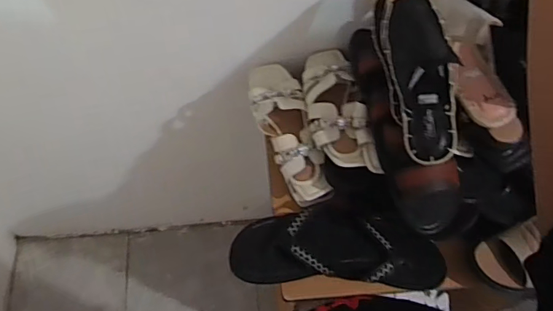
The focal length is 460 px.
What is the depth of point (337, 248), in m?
0.709
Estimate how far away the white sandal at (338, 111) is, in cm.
77.3
